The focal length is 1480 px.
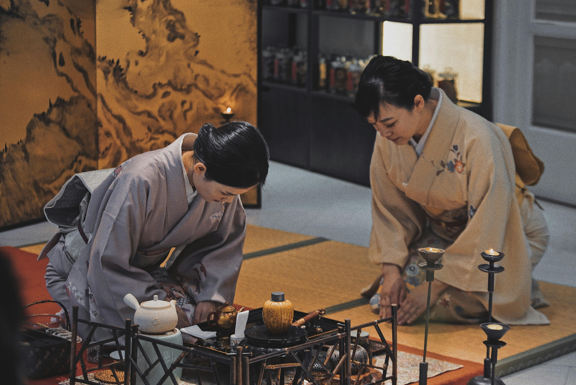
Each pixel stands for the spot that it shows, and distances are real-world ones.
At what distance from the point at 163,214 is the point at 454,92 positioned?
114 inches

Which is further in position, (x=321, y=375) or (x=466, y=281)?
(x=466, y=281)

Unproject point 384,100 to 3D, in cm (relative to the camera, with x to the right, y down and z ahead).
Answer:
(35, -34, 542)

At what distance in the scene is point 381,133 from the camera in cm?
566

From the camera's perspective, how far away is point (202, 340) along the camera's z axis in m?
4.30

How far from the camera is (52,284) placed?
5.26 meters

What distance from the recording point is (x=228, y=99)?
9450 mm

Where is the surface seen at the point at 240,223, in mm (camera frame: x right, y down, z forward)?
(-171, 109, 5315)

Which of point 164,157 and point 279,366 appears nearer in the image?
point 279,366

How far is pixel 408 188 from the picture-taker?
5.96 meters

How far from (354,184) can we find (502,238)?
5513 millimetres

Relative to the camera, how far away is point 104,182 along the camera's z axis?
4.94 m

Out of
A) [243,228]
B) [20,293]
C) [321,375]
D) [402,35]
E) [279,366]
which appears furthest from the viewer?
[402,35]

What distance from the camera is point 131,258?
16.0ft

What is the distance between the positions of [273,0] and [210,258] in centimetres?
754

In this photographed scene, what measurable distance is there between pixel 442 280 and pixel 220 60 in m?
3.89

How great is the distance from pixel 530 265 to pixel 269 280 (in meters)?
1.47

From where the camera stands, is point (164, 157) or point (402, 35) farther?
point (402, 35)

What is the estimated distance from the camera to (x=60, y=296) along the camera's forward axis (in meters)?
5.20

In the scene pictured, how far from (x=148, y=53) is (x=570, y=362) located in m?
4.26

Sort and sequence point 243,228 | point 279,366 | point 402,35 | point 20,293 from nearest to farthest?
point 20,293, point 279,366, point 243,228, point 402,35

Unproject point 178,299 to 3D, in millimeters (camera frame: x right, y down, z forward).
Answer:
(-374, 363, 5039)

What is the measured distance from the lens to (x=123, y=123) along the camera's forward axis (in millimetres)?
8927
